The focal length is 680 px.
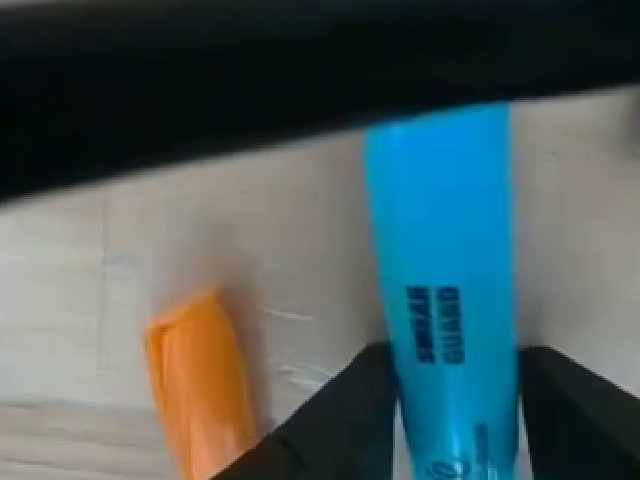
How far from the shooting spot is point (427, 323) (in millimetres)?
88

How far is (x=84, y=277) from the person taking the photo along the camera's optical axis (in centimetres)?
9.2

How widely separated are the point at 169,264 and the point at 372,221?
2.7cm

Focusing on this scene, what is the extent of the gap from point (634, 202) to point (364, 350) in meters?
0.041

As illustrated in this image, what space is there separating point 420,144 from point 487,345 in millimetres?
29

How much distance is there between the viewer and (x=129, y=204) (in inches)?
3.42

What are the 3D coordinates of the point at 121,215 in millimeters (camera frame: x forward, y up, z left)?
(88, 3, 24)

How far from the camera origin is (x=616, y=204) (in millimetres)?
80

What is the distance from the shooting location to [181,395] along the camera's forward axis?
91 millimetres

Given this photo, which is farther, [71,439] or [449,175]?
[71,439]

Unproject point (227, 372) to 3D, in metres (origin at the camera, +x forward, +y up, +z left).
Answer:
(0.092, -0.018, 0.012)

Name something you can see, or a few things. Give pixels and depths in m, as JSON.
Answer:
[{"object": "orange marker", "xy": [200, 385], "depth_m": 0.091}, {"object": "light blue marker", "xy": [443, 302], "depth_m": 0.087}]

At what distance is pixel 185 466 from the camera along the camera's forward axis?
0.309 feet

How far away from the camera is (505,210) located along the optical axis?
8.2 cm

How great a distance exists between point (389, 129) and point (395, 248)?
0.015m

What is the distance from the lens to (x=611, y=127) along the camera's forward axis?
0.250 feet
